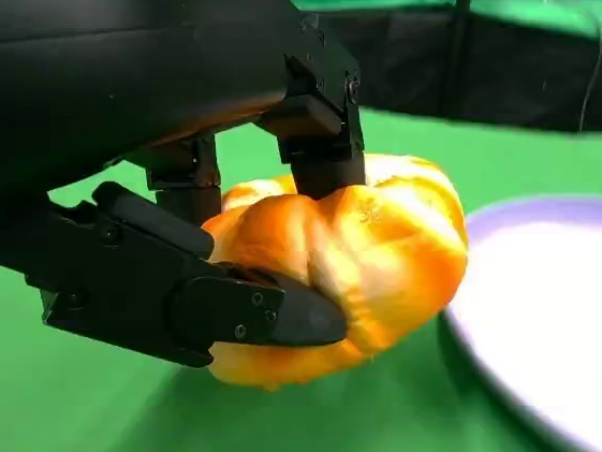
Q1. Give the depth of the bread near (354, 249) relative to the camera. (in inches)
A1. 5.0 inches.

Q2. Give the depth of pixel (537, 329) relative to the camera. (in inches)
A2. 7.9 inches.

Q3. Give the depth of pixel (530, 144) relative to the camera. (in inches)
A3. 17.0 inches.

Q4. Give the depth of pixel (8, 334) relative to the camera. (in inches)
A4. 8.2 inches.

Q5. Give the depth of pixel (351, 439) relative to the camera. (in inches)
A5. 6.2 inches.

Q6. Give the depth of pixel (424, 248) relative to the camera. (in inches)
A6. 5.1 inches.

